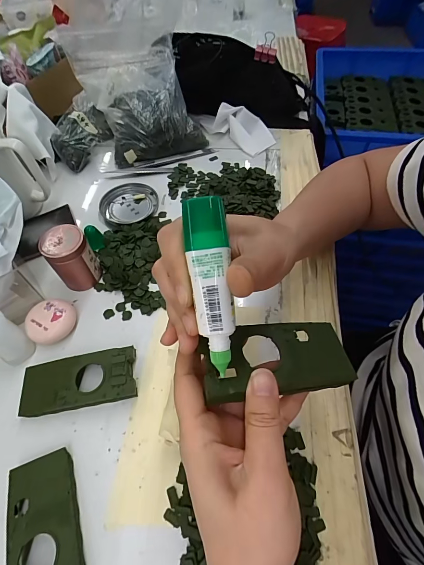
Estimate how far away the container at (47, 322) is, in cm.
32.1
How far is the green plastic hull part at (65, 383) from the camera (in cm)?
28.8
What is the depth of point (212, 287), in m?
0.162
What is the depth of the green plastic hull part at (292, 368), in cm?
20.5
